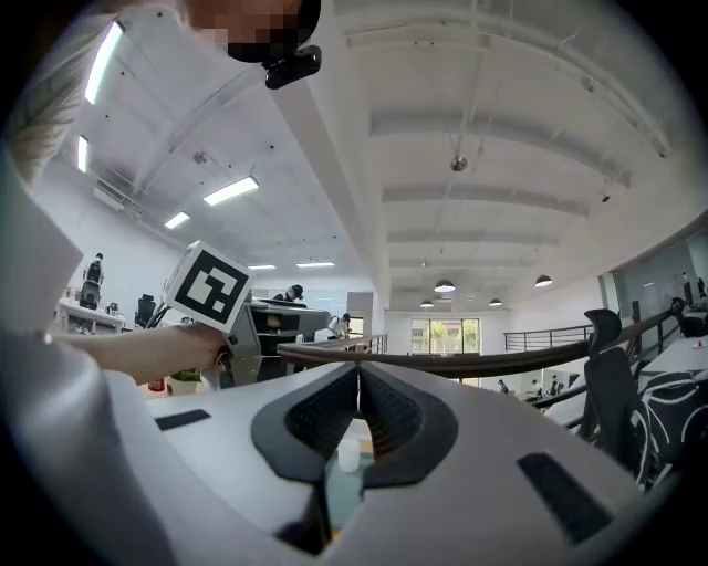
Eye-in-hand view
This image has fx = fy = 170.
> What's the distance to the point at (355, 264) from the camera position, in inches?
The point at (355, 264) sits about 242.7 inches away.
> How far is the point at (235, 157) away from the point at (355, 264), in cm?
My estimate is 477.9 centimetres.
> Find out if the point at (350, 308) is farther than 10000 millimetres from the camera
No
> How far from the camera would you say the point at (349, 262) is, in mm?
The camera is 6221 millimetres from the point at (349, 262).
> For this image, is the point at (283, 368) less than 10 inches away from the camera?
No
